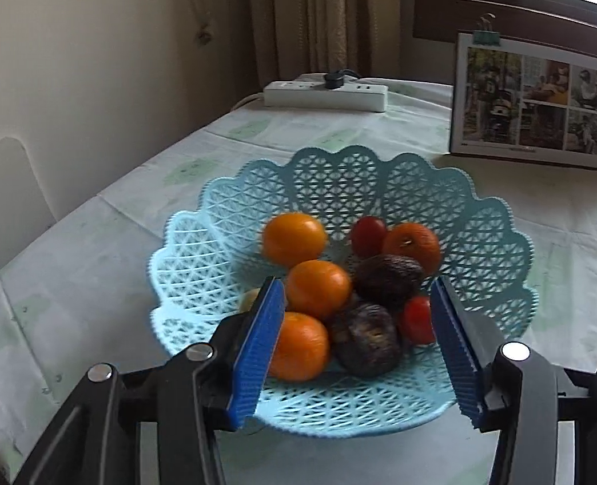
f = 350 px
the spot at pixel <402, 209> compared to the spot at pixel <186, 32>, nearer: the spot at pixel <402, 209>
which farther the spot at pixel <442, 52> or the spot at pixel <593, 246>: the spot at pixel <442, 52>
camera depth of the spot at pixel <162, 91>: 27 inches
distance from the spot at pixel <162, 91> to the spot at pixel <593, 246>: 31 inches
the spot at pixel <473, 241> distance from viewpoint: 8 inches
